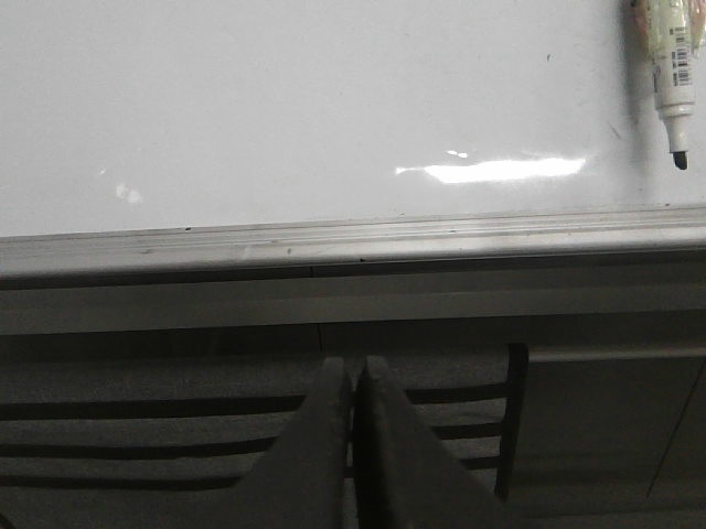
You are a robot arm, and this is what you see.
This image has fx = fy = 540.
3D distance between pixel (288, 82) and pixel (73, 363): 0.22 metres
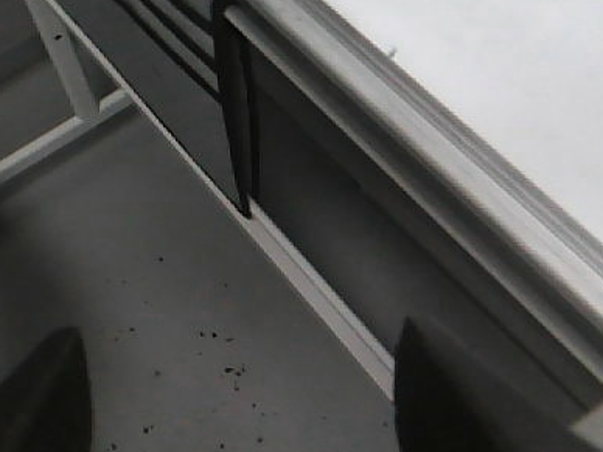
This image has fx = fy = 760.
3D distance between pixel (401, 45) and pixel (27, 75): 1.22 metres
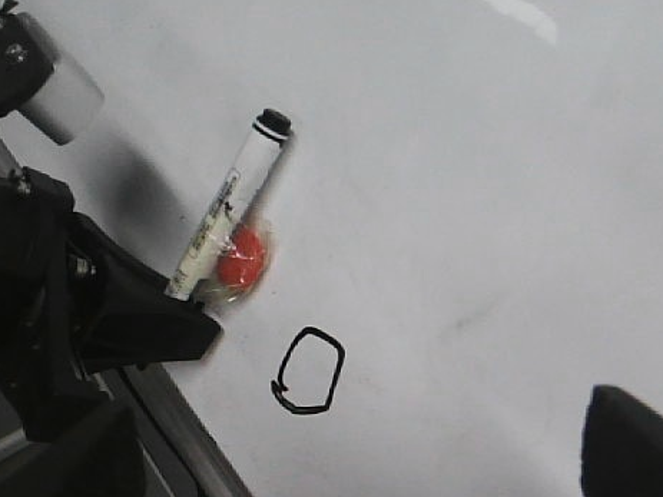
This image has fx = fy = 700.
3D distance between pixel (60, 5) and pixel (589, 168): 0.34 metres
